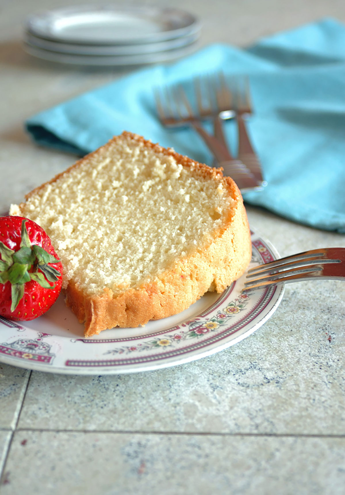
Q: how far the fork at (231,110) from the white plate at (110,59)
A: About 125mm, straight-line.
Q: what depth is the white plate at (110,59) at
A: Estimated at 679mm.
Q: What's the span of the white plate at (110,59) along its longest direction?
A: It measures roughly 150mm.
